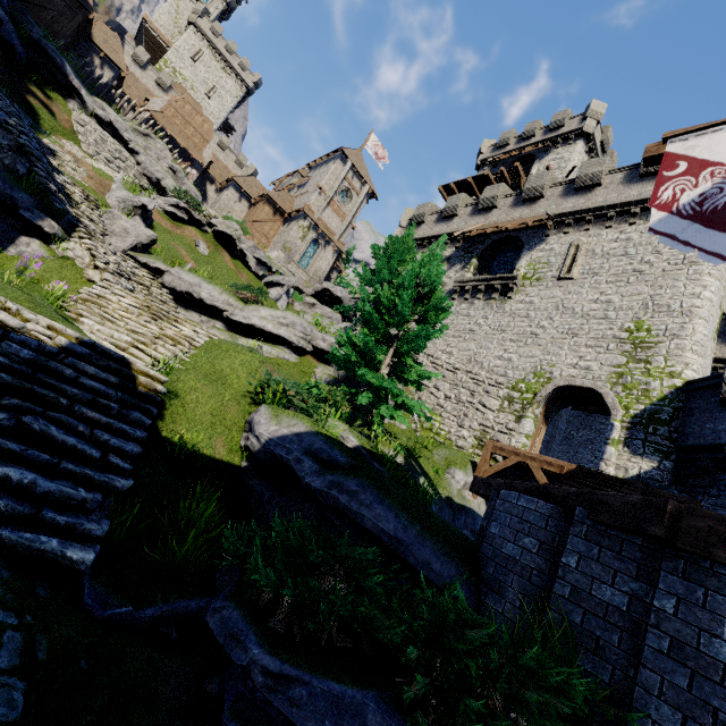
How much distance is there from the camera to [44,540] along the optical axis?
3697 millimetres

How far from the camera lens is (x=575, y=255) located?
18844 mm

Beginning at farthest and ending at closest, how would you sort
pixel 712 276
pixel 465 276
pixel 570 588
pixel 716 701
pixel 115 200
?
pixel 465 276 → pixel 115 200 → pixel 712 276 → pixel 570 588 → pixel 716 701

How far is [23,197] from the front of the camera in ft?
39.0

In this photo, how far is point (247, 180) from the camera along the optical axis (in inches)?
1599

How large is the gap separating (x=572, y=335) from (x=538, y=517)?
14.0m

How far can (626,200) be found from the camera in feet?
59.9

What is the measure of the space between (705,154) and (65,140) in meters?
30.8

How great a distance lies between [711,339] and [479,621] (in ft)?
60.2

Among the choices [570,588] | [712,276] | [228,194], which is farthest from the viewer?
[228,194]

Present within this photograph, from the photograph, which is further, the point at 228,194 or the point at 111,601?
the point at 228,194

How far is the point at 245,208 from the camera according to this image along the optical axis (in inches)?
1587

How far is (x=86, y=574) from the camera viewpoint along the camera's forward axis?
405 centimetres

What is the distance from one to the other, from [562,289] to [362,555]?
18255 millimetres

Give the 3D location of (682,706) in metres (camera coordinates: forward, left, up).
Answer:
(3.36, -2.96, -3.18)

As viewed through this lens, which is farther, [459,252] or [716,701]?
[459,252]

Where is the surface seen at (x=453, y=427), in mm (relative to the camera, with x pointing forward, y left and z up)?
(17484, -4344, -3087)

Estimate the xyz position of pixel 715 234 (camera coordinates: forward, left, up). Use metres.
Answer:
(4.95, -4.80, 1.75)

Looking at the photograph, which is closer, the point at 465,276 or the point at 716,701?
the point at 716,701

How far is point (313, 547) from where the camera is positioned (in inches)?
171

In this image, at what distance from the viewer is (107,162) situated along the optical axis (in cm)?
2481

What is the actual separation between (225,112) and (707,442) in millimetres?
69214

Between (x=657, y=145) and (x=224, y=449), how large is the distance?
34.3ft
